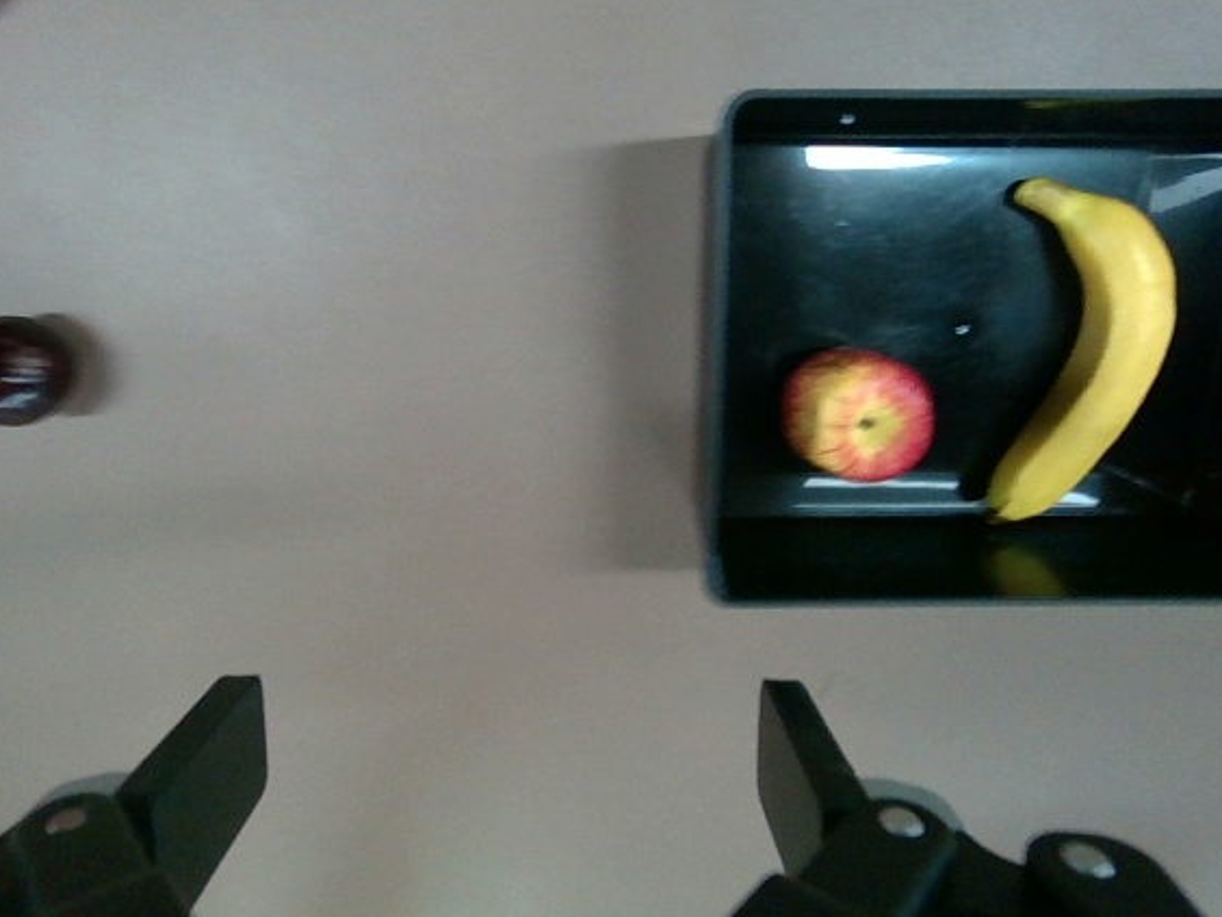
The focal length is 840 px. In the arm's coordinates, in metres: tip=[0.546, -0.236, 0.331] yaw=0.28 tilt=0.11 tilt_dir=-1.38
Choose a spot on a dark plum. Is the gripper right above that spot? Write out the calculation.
Dark plum: at (9, 365)
Where the gripper would land: (551, 401)
Offset right in the picture ≈ -0.287 m
Offset up in the picture ≈ 0.035 m
Picture right, in the arm's axes = (cos(yaw), sin(yaw)) = (cos(0.28), sin(0.28)) = (0.961, 0.276)
Picture up, in the arm's axes = (-sin(yaw), cos(yaw)) = (-0.276, 0.961)
Move = offset right · picture right + offset up · picture up = -0.287 · (0.961, 0.276) + 0.035 · (-0.276, 0.961) = (-0.285, -0.046) m
Target = tip + move = (0.546, -0.236) + (-0.285, -0.046) = (0.261, -0.282) m
Length of the move = √((-0.285)² + (-0.046)²) = 0.289 m
Lined up (within 0.02 m)? 0.289 ≥ 0.02, so no
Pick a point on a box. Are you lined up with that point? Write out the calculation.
Box: at (774, 308)
Where the gripper would land: (551, 401)
Offset right in the picture ≈ 0.129 m
Offset up in the picture ≈ 0.053 m
Picture right, in the arm's axes = (cos(yaw), sin(yaw)) = (cos(0.28), sin(0.28)) = (0.961, 0.276)
Picture up, in the arm's axes = (-sin(yaw), cos(yaw)) = (-0.276, 0.961)
Move = offset right · picture right + offset up · picture up = 0.129 · (0.961, 0.276) + 0.053 · (-0.276, 0.961) = (0.109, 0.087) m
Target = tip + move = (0.546, -0.236) + (0.109, 0.087) = (0.655, -0.149) m
Length of the move = √(0.109² + 0.087²) = 0.139 m
Lined up (within 0.02 m)? 0.139 ≥ 0.02, so no
